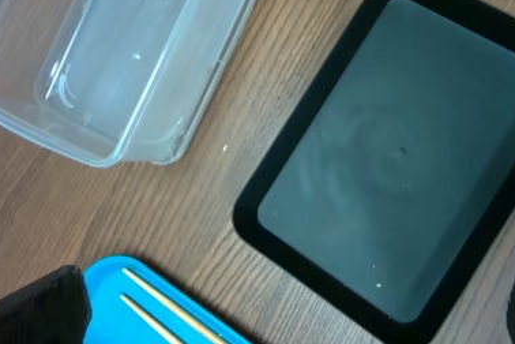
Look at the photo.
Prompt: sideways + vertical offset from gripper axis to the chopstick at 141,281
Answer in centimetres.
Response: It's 14.8 centimetres to the left and 23.2 centimetres down.

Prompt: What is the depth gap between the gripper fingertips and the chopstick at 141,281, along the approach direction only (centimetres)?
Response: Looks like 24.6 centimetres.

